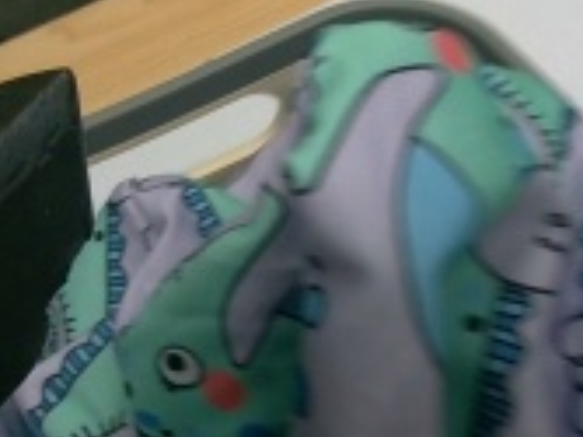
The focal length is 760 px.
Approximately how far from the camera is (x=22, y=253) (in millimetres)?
86

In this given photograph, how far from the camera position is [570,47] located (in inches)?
12.20

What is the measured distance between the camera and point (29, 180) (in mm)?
88

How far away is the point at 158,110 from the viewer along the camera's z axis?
1.038ft

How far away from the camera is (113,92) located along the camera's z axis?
1.187 feet

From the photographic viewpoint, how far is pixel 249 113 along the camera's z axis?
315 mm

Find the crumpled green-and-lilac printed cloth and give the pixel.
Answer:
[382,312]
